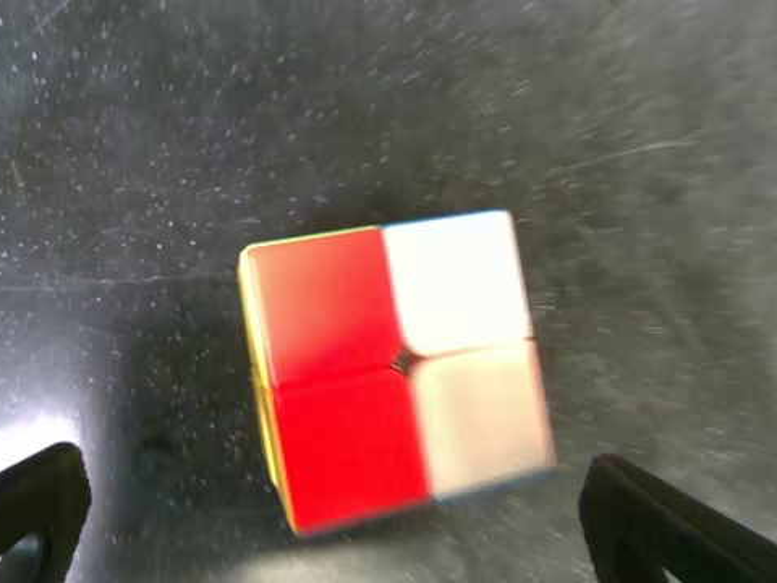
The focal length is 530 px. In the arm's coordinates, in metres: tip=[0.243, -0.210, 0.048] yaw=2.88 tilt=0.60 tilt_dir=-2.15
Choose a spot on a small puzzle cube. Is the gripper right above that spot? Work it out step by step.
Small puzzle cube: pixel (386, 376)
Where the gripper would land: (327, 448)
Gap right in the image ≈ 0.013 m
Gap up in the image ≈ 0.015 m
Image right, in the arm's axes = (cos(yaw), sin(yaw)) = (cos(2.88), sin(2.88)) = (-0.966, 0.259)
Image up, in the arm's axes = (-sin(yaw), cos(yaw)) = (-0.259, -0.966)
Move = gap right × image right + gap up × image up = 0.013 × (-0.966, 0.259) + 0.015 × (-0.259, -0.966) = (-0.016, -0.011) m
New position = tip + move = (0.243, -0.210) + (-0.016, -0.011) = (0.227, -0.221) m
Length of the move = √((-0.016)² + (-0.011)²) = 0.019 m
Lined up (within 0.02 m)? 0.019 < 0.02, so yes
